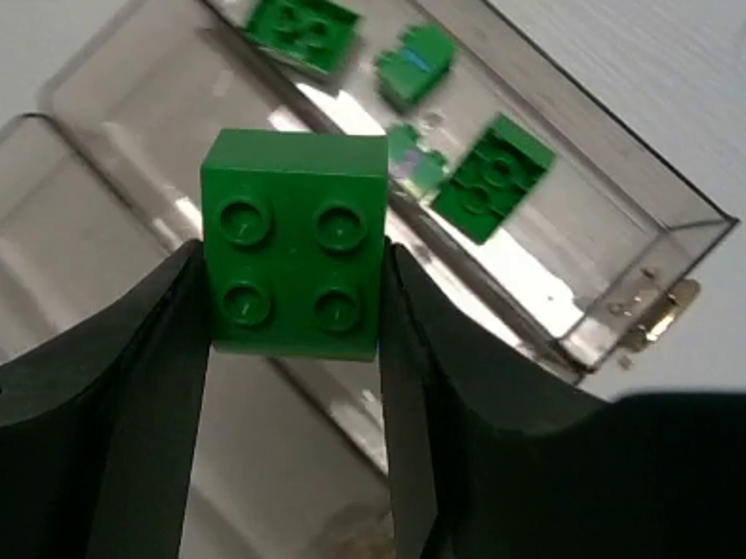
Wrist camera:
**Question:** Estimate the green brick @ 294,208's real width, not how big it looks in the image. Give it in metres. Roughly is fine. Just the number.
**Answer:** 0.03

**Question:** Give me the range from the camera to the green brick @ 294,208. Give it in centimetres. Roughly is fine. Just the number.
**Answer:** 13

